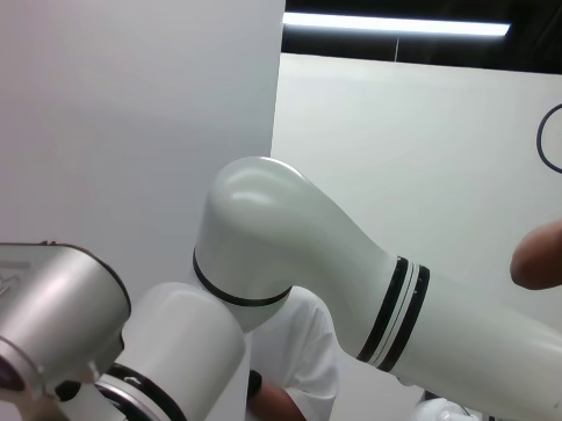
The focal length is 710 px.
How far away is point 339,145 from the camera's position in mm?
3085

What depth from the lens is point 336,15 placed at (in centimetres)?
443.4

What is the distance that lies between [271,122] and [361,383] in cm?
205.7

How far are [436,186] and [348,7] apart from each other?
6.186 ft

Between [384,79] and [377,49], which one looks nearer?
[384,79]

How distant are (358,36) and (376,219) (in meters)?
1.838

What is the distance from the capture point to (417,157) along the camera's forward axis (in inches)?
122.13

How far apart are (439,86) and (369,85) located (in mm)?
326

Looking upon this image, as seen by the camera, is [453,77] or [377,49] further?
[377,49]

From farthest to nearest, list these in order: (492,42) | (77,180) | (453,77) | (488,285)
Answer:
(492,42), (453,77), (488,285), (77,180)

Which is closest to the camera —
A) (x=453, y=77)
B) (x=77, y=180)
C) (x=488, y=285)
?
(x=77, y=180)

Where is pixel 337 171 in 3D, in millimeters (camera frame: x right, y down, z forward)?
(243, -171, 3039)

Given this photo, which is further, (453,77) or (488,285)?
(453,77)

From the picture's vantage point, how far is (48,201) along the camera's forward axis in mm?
767

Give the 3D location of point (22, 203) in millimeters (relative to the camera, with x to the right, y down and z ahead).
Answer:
(-274, -8, 764)

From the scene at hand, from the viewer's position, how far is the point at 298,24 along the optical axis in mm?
4392

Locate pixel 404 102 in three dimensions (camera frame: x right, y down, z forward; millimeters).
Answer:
(564, -493, 3197)

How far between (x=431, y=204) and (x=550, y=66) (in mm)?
1768

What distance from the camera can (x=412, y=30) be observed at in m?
4.325

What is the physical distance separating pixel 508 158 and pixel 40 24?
2649 millimetres

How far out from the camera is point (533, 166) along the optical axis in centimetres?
314.1

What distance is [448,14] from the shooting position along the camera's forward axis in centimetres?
427.9

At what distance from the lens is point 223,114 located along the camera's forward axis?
81.0cm
